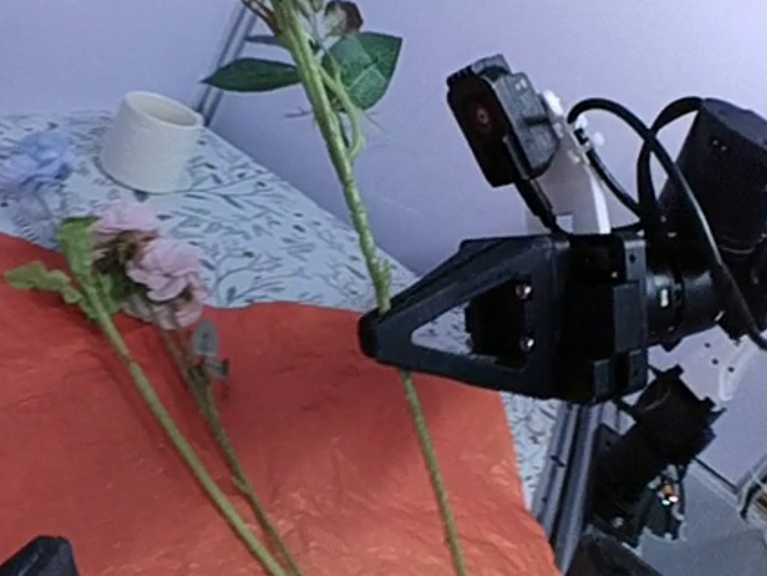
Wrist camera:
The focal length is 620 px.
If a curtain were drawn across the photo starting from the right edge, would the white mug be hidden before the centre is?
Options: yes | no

no

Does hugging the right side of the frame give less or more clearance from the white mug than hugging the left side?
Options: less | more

more

